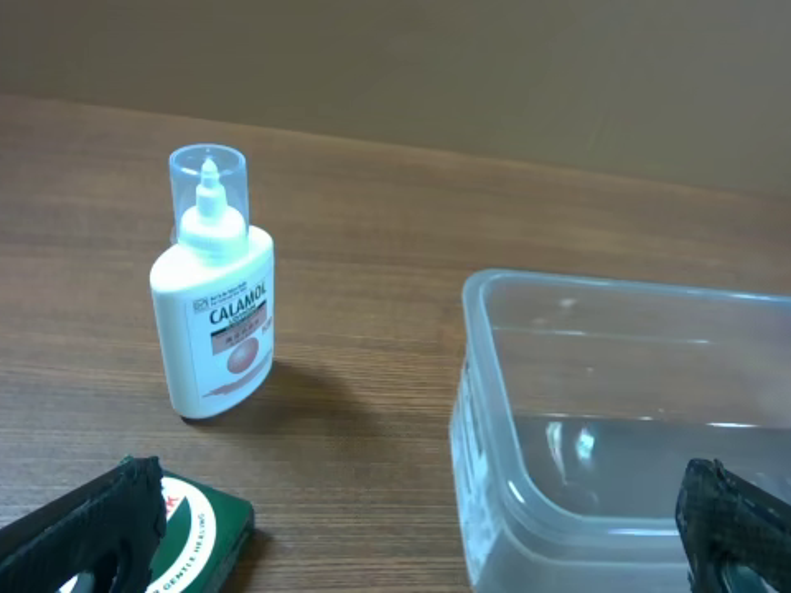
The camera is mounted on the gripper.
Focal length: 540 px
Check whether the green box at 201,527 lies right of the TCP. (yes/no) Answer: No
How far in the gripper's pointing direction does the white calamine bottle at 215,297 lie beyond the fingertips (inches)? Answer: 5.5
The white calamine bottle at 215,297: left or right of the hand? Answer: left
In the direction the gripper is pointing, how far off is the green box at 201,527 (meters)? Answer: 0.078
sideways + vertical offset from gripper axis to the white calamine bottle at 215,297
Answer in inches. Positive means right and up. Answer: -3.6, -1.2
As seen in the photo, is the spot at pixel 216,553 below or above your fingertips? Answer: Below
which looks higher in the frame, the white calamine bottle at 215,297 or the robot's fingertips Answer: The white calamine bottle at 215,297
